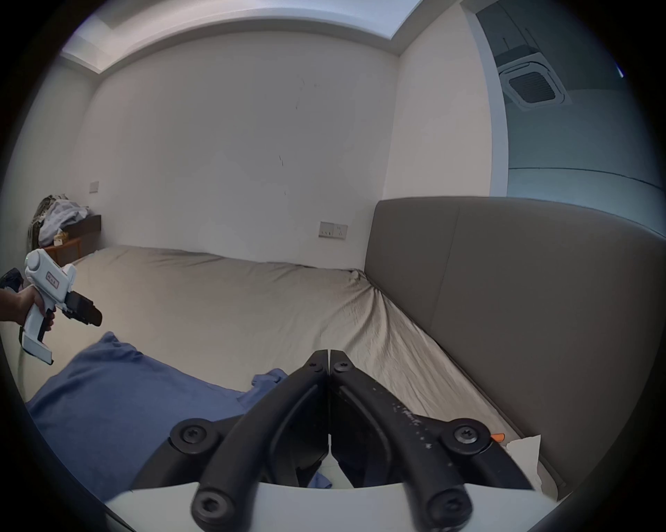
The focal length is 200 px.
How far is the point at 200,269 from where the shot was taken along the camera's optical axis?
0.881 meters

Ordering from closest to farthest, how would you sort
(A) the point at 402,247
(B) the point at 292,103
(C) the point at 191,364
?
(C) the point at 191,364 → (A) the point at 402,247 → (B) the point at 292,103

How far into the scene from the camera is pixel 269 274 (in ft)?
3.313

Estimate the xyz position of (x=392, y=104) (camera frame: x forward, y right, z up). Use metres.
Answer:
(1.066, 0.426, 1.173)

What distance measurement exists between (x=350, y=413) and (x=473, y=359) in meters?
0.531

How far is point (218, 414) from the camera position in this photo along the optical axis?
238mm

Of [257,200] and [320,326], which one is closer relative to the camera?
[320,326]

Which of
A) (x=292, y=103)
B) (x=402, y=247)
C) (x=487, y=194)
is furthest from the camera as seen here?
(x=292, y=103)

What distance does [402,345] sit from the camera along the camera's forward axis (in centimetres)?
56.7

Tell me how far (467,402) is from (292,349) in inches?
18.63

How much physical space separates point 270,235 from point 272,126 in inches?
27.90

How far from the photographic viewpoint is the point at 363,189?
3.977ft

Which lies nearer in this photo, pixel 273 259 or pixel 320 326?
pixel 320 326

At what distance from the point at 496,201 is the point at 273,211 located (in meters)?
1.118

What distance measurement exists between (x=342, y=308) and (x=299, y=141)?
1020mm

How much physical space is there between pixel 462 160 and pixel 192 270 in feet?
4.275

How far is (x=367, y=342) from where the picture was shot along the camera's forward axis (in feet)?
1.861

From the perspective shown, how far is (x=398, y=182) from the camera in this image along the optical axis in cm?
104.9

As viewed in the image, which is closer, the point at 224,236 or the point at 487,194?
the point at 487,194

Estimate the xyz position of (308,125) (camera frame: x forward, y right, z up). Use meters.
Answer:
(1.035, -0.156, 0.892)

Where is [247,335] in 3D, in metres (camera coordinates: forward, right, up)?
(0.500, -0.241, -0.193)

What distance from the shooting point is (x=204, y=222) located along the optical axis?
3.528 feet

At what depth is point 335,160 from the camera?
3.709 ft
